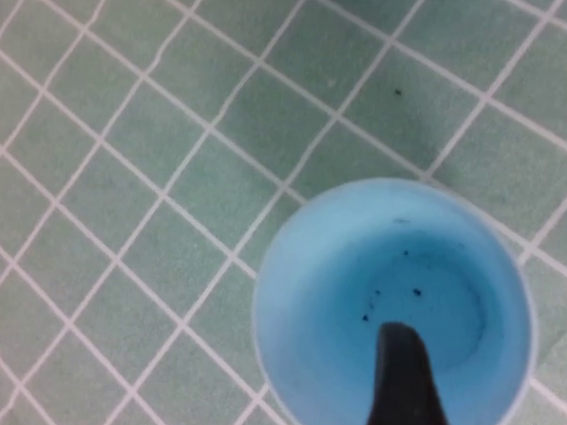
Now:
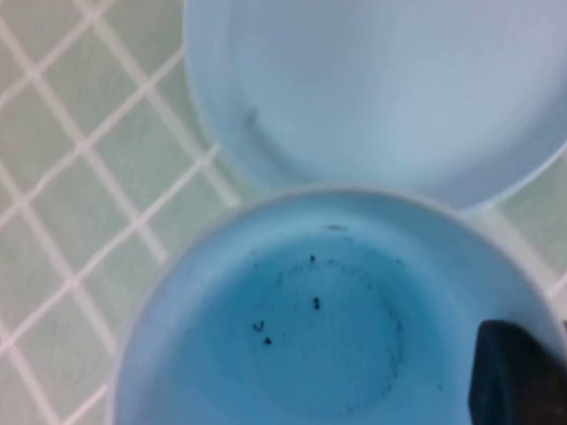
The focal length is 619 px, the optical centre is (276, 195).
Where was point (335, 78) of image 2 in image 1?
out of view
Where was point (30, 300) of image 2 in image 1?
[167, 176]
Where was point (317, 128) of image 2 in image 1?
out of view
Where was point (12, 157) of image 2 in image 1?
[122, 50]
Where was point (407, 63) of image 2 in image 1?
out of view
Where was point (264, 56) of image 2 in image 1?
out of view
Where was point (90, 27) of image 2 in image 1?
out of view
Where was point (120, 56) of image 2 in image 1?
out of view
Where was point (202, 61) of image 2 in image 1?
out of view
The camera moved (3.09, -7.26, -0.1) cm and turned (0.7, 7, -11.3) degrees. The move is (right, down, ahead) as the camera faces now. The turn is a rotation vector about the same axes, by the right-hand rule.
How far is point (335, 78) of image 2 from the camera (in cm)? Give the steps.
In image 1: out of view, so can't triangulate
Estimated depth ≈ 29.6 cm
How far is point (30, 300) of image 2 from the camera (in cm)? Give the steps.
In image 1: (167, 176)
Lens distortion: small
With the camera's turn undone = (167, 176) rotated by (-0.7, -7, 11.3) degrees = (93, 154)
Disparity in y = 154 − 300 = -146 px
Pixels from centre = 154 − 195 = -41 px
Depth = (focal length × move down − pixels from centre × move ahead) ÷ disparity = (619 × (-7.26) − (-41) × (-0.1)) ÷ (-146) = (-4493.94 − 4.1) ÷ (-146) = -4498.04 ÷ (-146) = 30.8 cm
